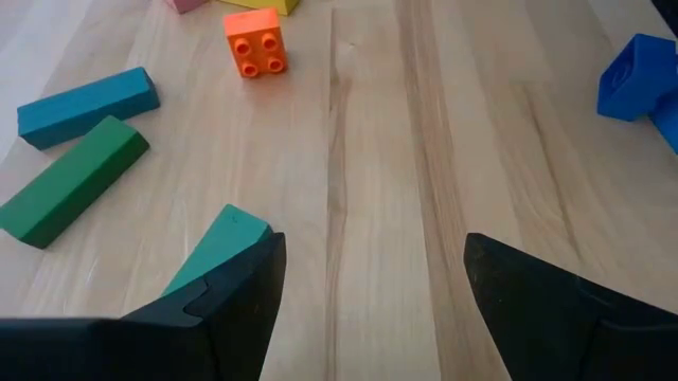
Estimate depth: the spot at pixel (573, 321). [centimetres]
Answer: About 6.2 centimetres.
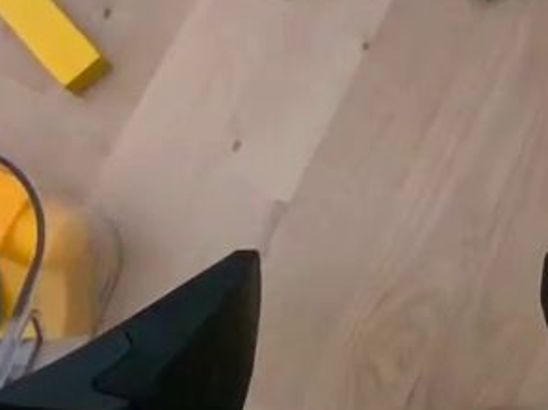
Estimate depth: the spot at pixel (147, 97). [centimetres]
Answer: About 31.9 centimetres.
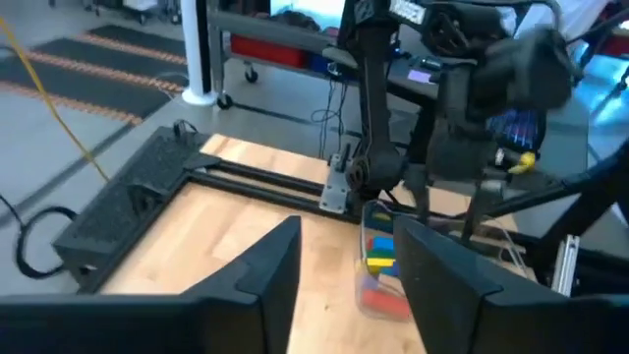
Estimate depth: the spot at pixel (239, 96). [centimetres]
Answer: About 271.0 centimetres.
